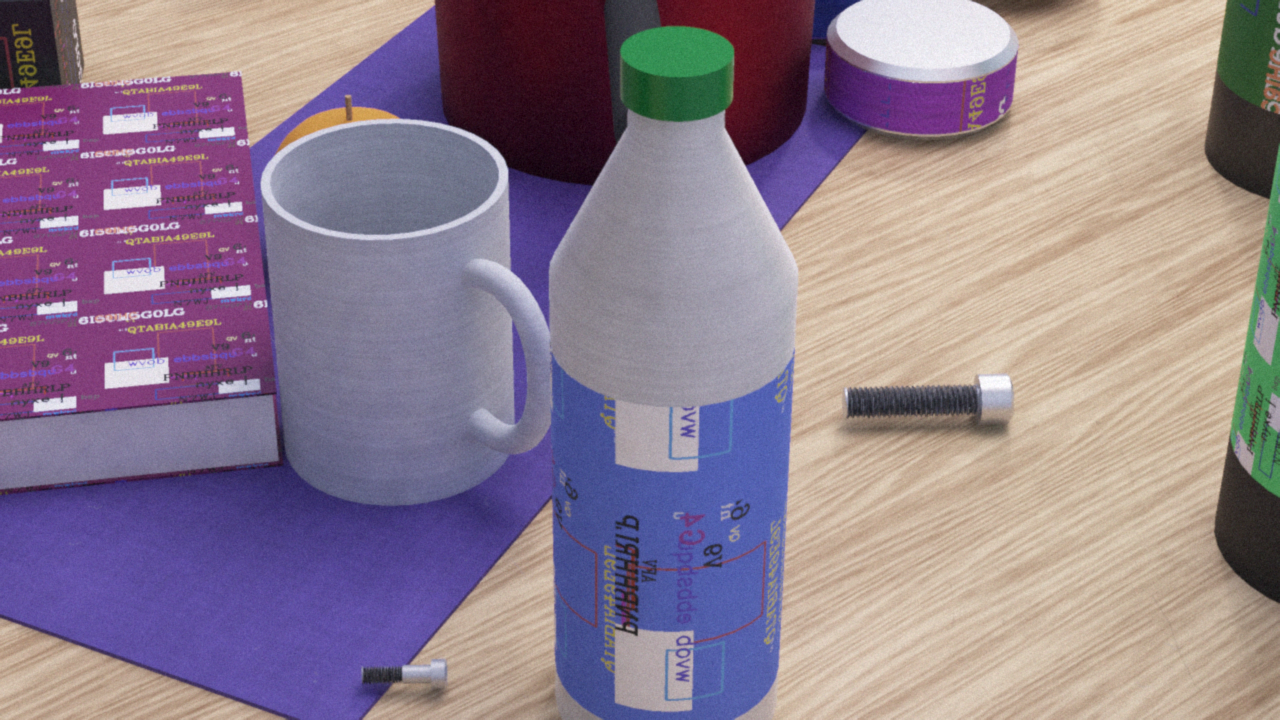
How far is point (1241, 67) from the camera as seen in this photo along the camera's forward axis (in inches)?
39.74

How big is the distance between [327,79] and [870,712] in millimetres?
480

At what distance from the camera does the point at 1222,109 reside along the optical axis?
1.030 metres

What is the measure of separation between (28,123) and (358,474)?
0.882ft

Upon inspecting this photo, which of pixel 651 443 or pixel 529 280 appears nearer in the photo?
pixel 651 443

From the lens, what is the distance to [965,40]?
106.5cm

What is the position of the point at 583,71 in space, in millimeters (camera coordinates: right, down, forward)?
(-23, -119, 995)

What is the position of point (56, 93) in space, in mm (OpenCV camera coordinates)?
(-247, -113, 1024)

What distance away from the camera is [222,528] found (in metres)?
0.826

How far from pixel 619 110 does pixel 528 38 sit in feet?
0.583

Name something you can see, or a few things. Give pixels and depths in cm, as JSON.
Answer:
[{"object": "bottle", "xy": [671, 409], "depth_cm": 65.7}]

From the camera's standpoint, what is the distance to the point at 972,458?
86.6 cm

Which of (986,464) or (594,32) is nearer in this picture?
(986,464)

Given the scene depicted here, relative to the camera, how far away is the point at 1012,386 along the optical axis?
874mm

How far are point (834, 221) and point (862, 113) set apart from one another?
7.7 centimetres

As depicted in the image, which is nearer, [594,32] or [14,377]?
[14,377]

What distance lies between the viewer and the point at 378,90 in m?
1.097

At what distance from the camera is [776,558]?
711 millimetres
